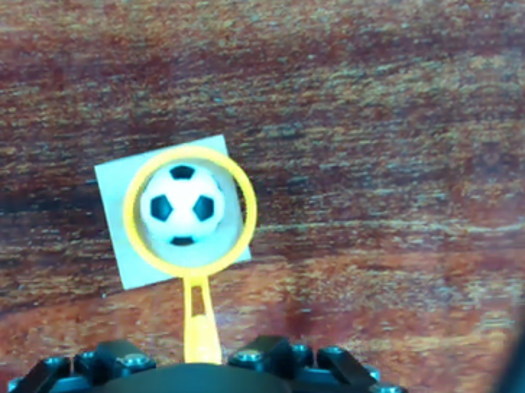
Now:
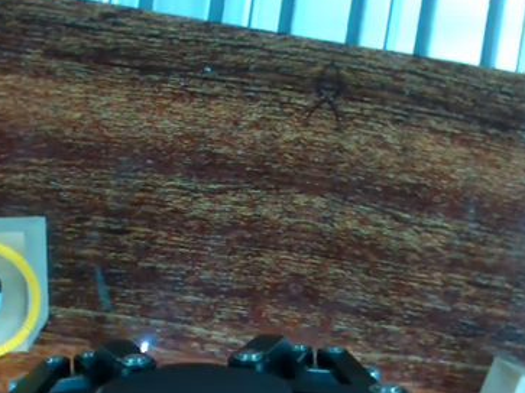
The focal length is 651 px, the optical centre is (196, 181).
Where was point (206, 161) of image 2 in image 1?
[369, 42]
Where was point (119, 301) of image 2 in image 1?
[308, 209]
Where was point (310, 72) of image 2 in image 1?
out of view
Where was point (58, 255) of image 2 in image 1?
hidden
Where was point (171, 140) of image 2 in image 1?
[329, 29]
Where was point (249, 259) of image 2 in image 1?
[436, 137]
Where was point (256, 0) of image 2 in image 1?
out of view
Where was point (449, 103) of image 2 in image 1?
out of view
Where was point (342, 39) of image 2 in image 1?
out of view
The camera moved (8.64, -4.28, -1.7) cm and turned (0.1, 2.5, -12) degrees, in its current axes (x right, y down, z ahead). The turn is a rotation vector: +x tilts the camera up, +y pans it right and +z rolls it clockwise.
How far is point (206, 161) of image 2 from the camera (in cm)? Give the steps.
Same point in image 1: (369, 42)
Lens distortion: small
Corrected for the turn = (369, 42) rotated by (-0.1, -2.5, 12) degrees = (364, 80)
Parallax in x = 364 − 206 = 158 px
Pixels from centre = 364 − 196 = 168 px
Depth = (focal length × move right − pixels from centre × move ahead) ÷ parallax = (651 × 8.64 − 168 × (-1.7)) ÷ 158 = (5624.64 − (-285.6)) ÷ 158 = 5910.24 ÷ 158 = 37.4 cm
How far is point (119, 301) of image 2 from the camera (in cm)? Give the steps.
Same point in image 1: (308, 209)
Lens distortion: small
Corrected for the turn = (308, 209) rotated by (-0.1, -2.5, 12) degrees = (271, 230)
Parallax in x = 271 − 119 = 152 px
Pixels from centre = 271 − 196 = 75 px
Depth = (focal length × move right − pixels from centre × move ahead) ÷ parallax = (651 × 8.64 − 75 × (-1.7)) ÷ 152 = (5624.64 − (-127.5)) ÷ 152 = 5752.14 ÷ 152 = 37.8 cm
